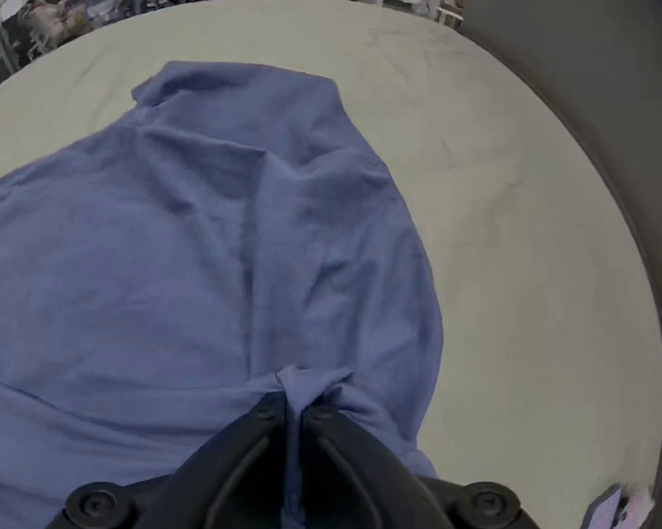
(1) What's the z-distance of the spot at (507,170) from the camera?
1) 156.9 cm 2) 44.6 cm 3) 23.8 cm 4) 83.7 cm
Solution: 3)
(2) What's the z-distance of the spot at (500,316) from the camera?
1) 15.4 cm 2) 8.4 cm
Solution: 1)
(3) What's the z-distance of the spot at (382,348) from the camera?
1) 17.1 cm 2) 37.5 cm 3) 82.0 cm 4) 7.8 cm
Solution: 1)
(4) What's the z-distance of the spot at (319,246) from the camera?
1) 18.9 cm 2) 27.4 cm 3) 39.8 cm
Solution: 1)
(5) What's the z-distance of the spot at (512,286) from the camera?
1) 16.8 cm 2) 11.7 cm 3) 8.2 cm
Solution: 1)
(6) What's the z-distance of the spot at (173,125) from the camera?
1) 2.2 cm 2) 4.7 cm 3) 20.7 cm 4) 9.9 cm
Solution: 3)
